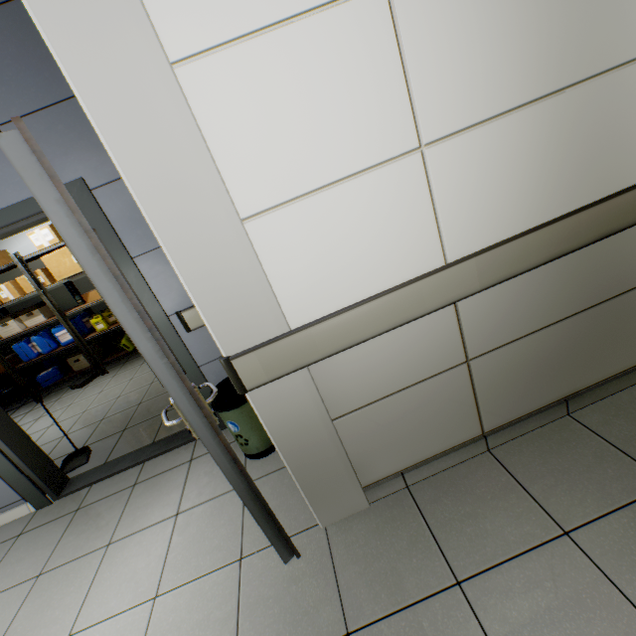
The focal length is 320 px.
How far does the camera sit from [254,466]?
2330 millimetres

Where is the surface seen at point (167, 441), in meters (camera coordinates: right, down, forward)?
(-1.41, 1.16, 2.98)

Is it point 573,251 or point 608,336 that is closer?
point 573,251

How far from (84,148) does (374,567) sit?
9.53ft

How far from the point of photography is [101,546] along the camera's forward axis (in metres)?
2.19

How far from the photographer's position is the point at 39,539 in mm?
2477

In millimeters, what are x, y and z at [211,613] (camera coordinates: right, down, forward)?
(-524, 1451, 1561)

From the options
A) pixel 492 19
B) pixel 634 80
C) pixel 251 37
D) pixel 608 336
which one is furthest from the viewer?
pixel 608 336

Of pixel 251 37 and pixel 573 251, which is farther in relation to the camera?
pixel 573 251

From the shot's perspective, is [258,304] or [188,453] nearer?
[258,304]

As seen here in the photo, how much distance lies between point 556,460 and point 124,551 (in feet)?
8.68

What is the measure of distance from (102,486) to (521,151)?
3754 millimetres

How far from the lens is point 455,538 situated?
1.47 metres

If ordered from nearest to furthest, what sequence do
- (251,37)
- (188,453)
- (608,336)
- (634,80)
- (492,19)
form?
1. (251,37)
2. (492,19)
3. (634,80)
4. (608,336)
5. (188,453)

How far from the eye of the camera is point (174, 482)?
98.1 inches

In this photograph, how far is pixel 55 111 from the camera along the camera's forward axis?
195cm

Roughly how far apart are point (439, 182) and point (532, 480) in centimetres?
149

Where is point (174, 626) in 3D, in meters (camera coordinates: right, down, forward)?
(-0.71, 1.52, 1.57)

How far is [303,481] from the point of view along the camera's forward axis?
5.27 ft

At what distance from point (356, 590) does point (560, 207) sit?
1.93 meters

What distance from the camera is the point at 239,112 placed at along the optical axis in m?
1.06

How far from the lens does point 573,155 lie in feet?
4.33

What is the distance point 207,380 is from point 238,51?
2.29 m
